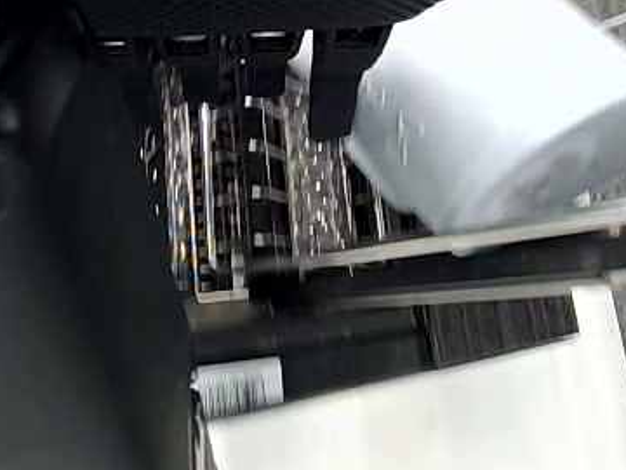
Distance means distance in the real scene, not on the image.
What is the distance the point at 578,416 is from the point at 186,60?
0.504 meters

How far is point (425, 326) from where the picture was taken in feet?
1.122

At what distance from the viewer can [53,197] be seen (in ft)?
0.149

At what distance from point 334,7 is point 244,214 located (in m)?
0.168

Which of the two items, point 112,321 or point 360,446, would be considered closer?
point 112,321

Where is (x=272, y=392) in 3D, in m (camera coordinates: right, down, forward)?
(-0.019, 0.067, 0.235)

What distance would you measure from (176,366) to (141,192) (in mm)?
25

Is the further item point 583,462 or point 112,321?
point 583,462

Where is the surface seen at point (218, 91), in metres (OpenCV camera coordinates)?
(-0.024, -0.037, 0.131)

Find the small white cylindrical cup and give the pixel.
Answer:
(494, 101)

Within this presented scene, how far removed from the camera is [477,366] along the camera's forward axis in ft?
1.258

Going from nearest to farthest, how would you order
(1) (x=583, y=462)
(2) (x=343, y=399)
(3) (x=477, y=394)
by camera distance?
1. (2) (x=343, y=399)
2. (3) (x=477, y=394)
3. (1) (x=583, y=462)

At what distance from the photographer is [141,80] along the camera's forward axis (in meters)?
0.116

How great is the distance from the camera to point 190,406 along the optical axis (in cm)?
8.1

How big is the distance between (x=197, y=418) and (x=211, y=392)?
131 mm

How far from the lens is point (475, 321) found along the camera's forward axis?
39.4cm

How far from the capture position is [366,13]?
80 mm

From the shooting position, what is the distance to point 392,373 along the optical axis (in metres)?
0.305
